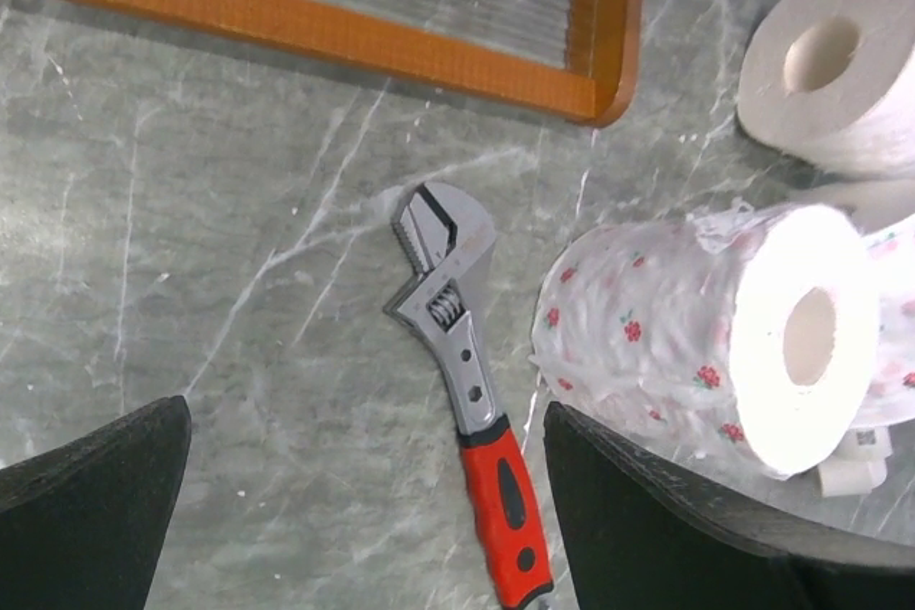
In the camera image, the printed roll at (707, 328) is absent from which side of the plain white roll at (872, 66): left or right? right
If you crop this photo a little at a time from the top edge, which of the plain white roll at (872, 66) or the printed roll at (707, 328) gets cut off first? the plain white roll
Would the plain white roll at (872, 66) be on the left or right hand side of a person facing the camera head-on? left
